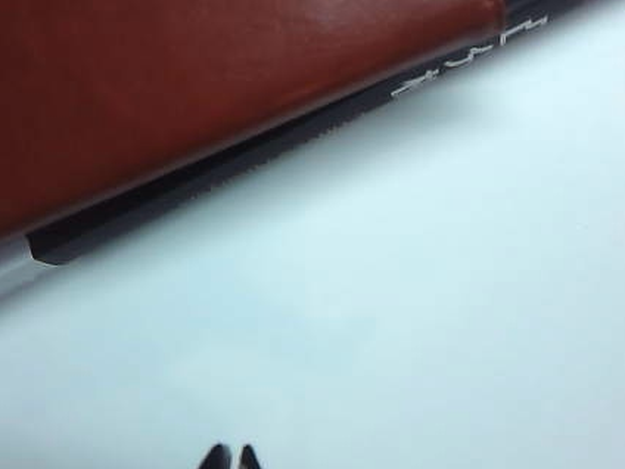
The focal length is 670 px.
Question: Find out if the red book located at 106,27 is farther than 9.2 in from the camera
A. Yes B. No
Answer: B

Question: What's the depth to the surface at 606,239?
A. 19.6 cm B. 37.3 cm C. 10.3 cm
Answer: A

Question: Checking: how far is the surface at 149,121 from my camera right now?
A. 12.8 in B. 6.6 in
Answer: B

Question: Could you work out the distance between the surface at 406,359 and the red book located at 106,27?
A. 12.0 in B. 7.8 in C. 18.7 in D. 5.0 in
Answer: D

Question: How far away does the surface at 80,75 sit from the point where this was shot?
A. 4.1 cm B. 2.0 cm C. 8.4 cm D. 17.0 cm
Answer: D

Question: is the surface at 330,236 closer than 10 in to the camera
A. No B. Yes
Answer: B

